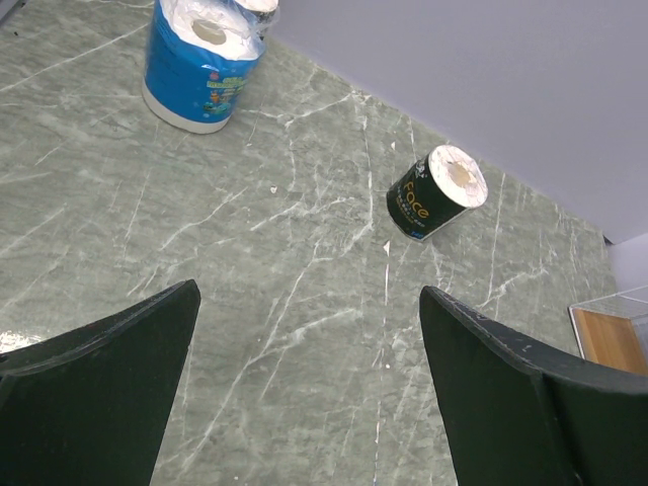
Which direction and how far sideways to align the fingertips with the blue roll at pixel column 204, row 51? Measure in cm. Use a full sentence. The off-center distance of the blue roll at pixel column 204, row 51 from the gripper centerline is 11.3 centimetres left.
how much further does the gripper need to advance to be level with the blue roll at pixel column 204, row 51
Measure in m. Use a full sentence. The approach depth from the fingertips to the blue roll at pixel column 204, row 51 is about 0.305 metres.
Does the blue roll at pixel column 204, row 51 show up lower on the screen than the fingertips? No.
